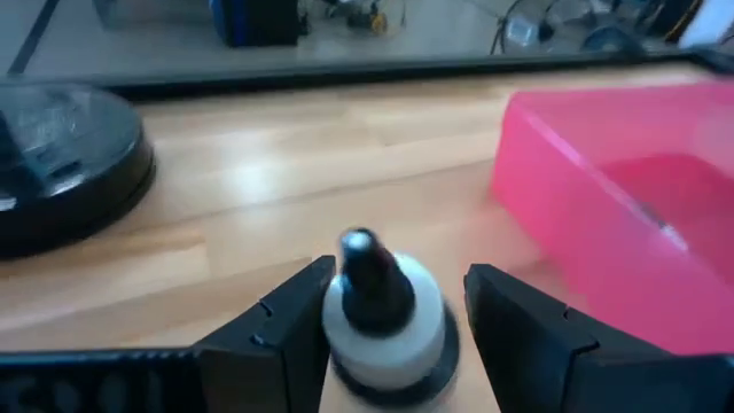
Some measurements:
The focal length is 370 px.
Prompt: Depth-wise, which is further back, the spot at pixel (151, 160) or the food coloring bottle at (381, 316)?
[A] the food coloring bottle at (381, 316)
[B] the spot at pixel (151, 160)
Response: [B]

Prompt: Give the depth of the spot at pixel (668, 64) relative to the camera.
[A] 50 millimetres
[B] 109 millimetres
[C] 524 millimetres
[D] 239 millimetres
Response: [C]

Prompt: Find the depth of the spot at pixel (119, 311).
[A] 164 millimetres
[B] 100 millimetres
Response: [A]

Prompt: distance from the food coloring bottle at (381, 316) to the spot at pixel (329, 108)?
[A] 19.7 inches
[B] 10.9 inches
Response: [B]

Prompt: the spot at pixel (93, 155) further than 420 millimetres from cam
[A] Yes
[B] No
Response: [B]

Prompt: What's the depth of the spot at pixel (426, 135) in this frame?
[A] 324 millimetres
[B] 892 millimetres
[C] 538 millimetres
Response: [A]

